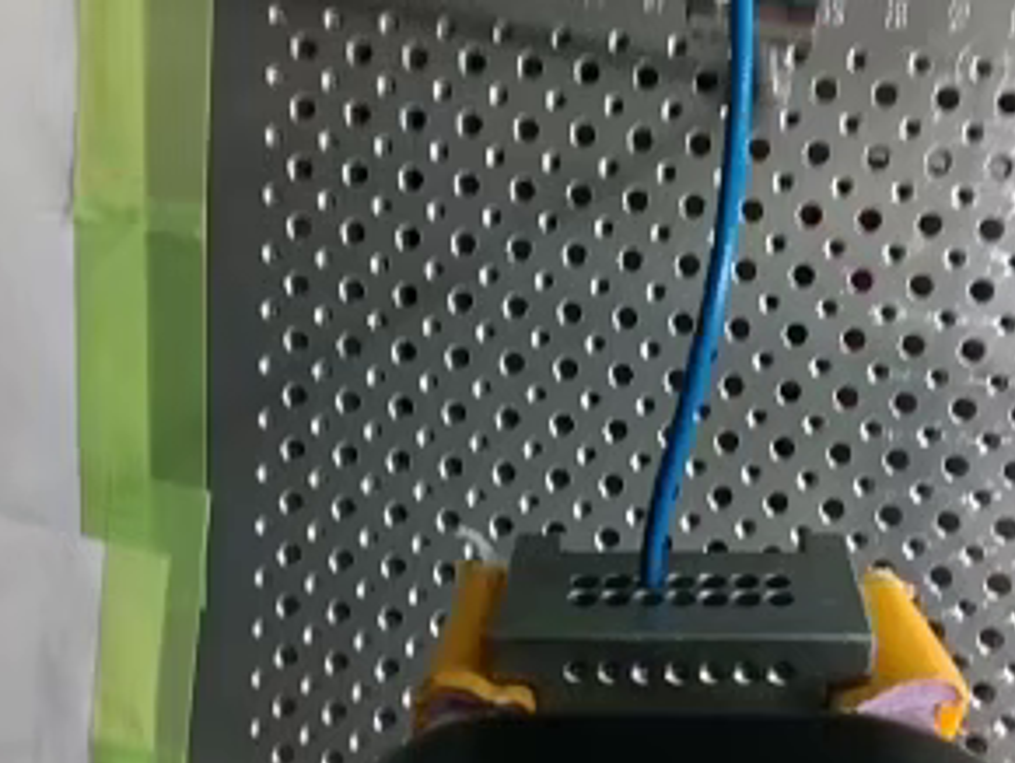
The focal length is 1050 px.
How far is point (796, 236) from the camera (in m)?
0.361
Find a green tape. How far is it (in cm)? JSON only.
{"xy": [145, 36], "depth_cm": 37.3}
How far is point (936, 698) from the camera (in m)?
0.113
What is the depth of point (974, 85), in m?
0.347
